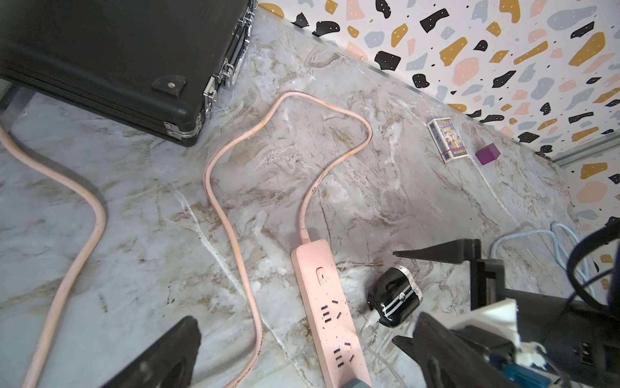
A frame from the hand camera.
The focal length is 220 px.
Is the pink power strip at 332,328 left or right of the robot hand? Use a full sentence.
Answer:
To bring the tool in line with the pink power strip at 332,328, nudge it right.
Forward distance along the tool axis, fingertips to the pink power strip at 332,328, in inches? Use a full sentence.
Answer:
Only counting the approach direction, the pink power strip at 332,328 is forward of the fingertip plane by 3.5 inches.
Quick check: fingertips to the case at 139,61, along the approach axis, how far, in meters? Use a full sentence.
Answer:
Counting only the direction the gripper points, the case at 139,61 is ahead of the jaw tips by 0.182 meters.
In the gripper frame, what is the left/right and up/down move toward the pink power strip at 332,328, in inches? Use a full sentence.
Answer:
The in-plane displacement from the gripper axis to the pink power strip at 332,328 amounts to 1.1 inches right and 5.1 inches down.
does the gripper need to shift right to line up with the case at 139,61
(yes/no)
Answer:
No
